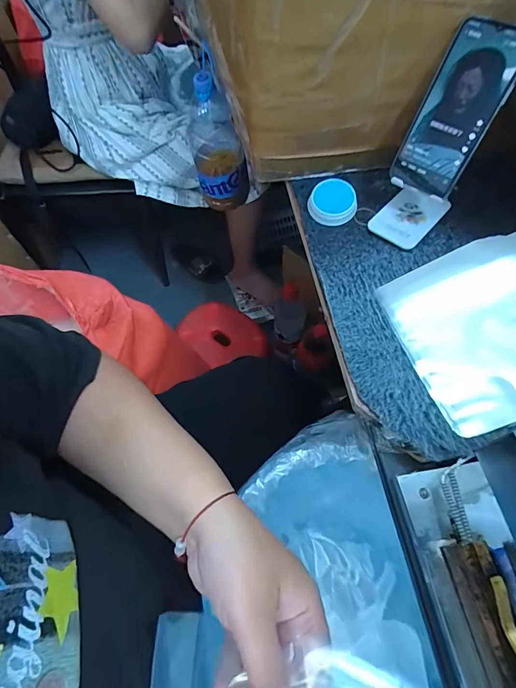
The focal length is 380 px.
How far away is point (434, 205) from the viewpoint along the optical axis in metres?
0.491

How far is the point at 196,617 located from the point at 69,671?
0.276 ft

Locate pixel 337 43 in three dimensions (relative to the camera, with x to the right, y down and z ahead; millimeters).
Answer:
(82, -311, 382)

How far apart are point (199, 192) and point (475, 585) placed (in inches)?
37.05

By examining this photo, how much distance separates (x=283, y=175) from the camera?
1.754 ft

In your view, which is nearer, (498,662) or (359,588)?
(498,662)

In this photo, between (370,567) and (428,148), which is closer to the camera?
(428,148)

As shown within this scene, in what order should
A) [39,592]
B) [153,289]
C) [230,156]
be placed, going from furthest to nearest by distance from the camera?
[153,289], [230,156], [39,592]

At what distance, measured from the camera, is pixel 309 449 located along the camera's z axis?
1.692ft

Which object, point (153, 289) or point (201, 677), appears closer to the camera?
point (201, 677)

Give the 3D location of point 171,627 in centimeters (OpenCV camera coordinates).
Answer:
(-6.4, 20.9, 29.4)

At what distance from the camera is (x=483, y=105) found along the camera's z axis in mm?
381

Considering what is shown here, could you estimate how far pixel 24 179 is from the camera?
96.1 cm

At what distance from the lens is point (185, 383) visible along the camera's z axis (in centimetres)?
57.2

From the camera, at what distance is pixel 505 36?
0.356m

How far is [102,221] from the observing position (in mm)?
1074

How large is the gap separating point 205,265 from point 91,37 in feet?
2.138

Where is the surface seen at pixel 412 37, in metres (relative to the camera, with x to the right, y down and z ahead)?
(0.162, -0.322, 0.389)

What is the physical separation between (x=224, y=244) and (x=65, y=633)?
3.466 feet

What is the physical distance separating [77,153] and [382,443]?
975 millimetres

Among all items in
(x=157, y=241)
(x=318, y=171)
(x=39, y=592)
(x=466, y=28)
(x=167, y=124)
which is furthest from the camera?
(x=157, y=241)

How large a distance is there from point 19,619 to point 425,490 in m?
0.312

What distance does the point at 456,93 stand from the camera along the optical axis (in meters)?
0.392
